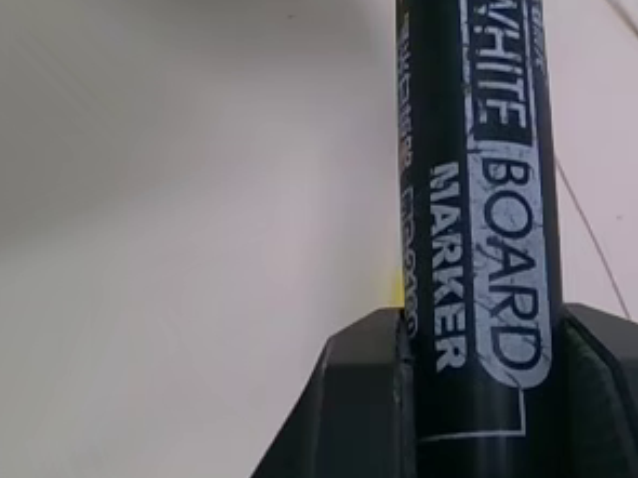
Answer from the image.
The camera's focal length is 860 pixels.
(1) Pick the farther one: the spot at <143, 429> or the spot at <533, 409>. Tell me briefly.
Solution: Probably the spot at <143, 429>.
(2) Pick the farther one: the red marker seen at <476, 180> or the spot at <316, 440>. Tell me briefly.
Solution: Probably the red marker seen at <476, 180>.
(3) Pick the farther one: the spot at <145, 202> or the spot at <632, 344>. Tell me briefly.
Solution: Probably the spot at <145, 202>.
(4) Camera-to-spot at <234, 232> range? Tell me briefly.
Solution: Roughly 7.7 inches from the viewpoint.
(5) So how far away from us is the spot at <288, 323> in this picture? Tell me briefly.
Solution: Around 7.8 inches.
